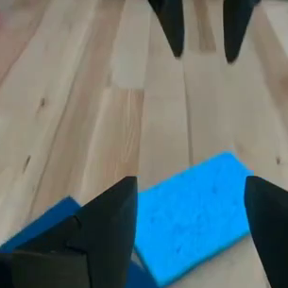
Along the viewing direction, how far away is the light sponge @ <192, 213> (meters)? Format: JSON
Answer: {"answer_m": 0.209}
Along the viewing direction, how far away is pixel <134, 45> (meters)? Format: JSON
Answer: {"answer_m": 0.389}
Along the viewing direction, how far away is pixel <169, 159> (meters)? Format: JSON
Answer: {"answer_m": 0.260}
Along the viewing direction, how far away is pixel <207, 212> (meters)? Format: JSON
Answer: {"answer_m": 0.210}
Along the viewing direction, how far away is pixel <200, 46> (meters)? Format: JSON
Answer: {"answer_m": 0.388}
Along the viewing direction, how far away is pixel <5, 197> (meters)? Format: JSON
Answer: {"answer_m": 0.240}
